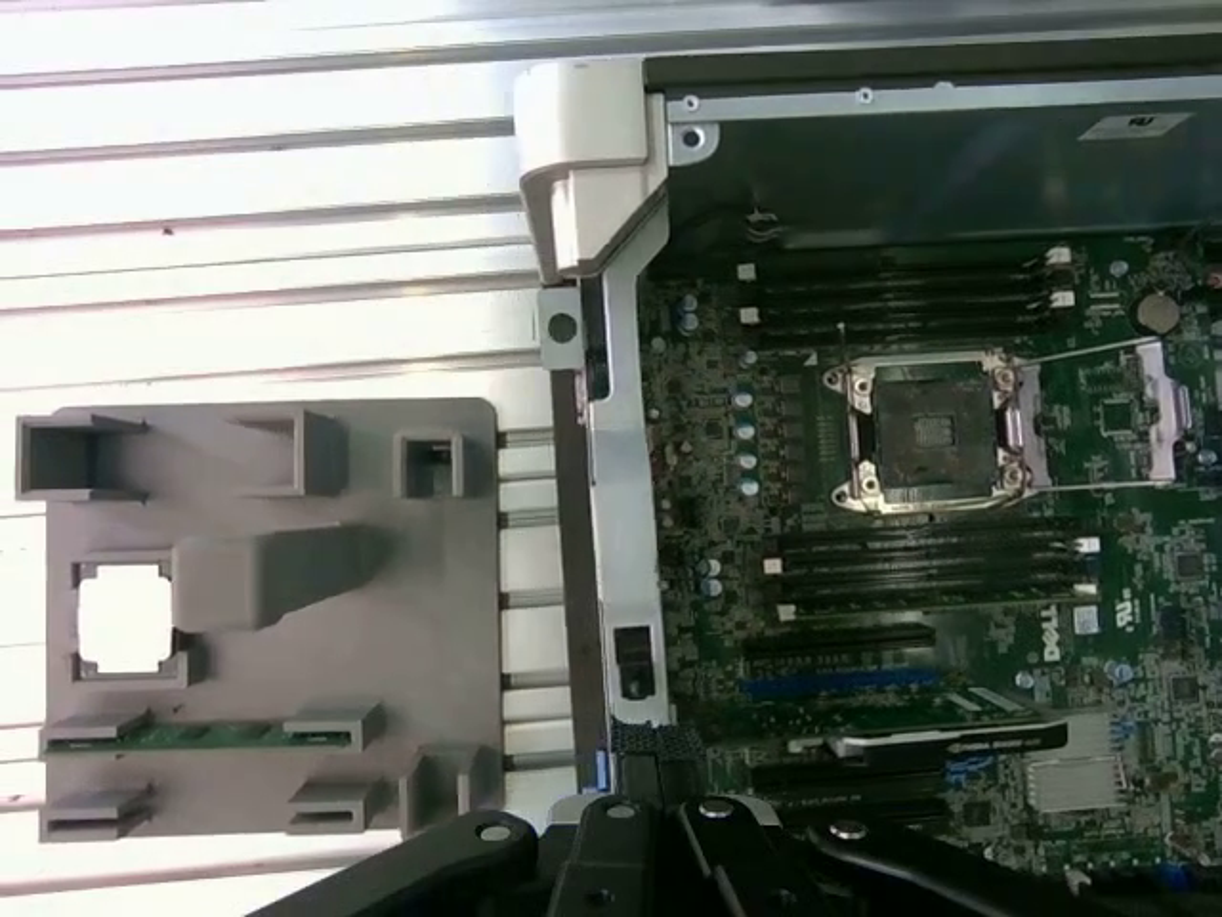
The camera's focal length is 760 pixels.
**Question:** Is it true that the cpu is anywhere but the right half of the image?
[A] no [B] yes
**Answer:** [B] yes

**Question:** To get the cpu more centred, should the arm rotate the camera a bit right?
[A] no [B] yes
**Answer:** [A] no

